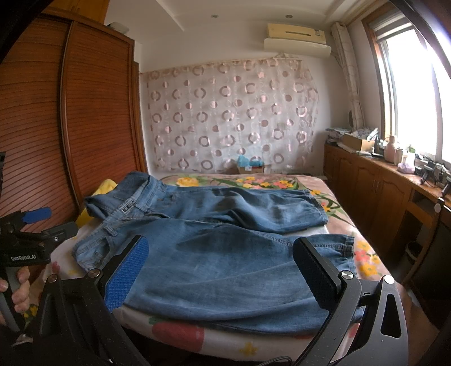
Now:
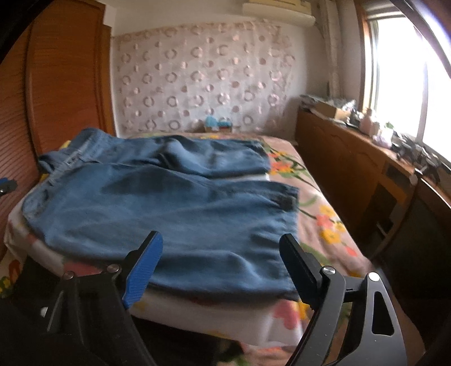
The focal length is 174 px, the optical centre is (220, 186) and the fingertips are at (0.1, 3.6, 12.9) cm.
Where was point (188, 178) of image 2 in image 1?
[267, 236]
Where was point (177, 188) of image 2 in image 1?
[260, 247]
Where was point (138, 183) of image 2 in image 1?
[220, 242]
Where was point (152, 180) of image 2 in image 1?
[236, 240]
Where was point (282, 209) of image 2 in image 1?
[345, 257]
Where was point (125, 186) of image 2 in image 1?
[204, 244]
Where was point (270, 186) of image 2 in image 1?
[333, 238]
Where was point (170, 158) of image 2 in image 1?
[243, 216]
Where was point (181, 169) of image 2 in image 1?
[257, 228]
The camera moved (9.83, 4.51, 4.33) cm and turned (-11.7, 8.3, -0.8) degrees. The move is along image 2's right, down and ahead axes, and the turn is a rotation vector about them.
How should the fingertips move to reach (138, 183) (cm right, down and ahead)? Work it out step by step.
In image 1: (220, 242)
Lens distortion: too large to triangulate
Depth by eye ≈ 28.8 cm
Right of the camera ≈ -14.7 cm
Down from the camera ≈ -0.6 cm
Offset = (right, down, depth) - fingertips = (-14.7, -0.6, 28.8) - (0.1, 3.6, 12.9) = (-14.8, -4.2, 15.9) cm
Would closing now pinch that exact spot? no
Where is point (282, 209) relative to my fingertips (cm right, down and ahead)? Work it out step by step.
In image 1: (345, 257)
Lens distortion: too large to triangulate
Depth by eye ≈ 26.3 cm
Right of the camera ≈ 9.9 cm
Down from the camera ≈ 3.6 cm
Offset = (right, down, depth) - fingertips = (9.9, 3.6, 26.3) - (0.1, 3.6, 12.9) = (9.8, 0.0, 13.4) cm
Would closing now pinch that exact spot? no
